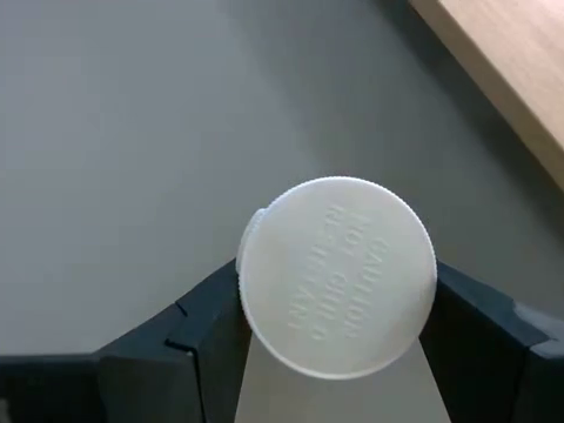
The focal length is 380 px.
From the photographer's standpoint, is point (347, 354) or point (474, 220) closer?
point (347, 354)

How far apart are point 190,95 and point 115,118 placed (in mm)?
33

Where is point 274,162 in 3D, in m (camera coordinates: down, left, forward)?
(-0.019, 0.003, 0.154)

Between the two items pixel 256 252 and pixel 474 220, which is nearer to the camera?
pixel 256 252

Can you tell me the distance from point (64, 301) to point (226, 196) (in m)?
0.071

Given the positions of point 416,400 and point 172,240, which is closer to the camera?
point 416,400

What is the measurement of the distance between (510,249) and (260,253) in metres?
0.097

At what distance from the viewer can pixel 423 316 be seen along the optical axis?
0.256ft

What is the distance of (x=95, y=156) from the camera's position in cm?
16.6

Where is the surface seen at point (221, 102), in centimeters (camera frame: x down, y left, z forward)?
(-4.5, 2.5, 16.5)

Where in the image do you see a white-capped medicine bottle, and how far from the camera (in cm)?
(335, 291), 7.7 cm

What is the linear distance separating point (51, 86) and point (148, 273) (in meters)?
0.099

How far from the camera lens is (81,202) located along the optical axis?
0.529 ft

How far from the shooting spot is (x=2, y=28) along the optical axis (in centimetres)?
19.3

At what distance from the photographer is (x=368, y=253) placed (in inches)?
3.08

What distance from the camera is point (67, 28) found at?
188 mm

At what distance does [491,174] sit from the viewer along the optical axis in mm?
139

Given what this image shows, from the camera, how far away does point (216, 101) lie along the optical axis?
0.166 metres
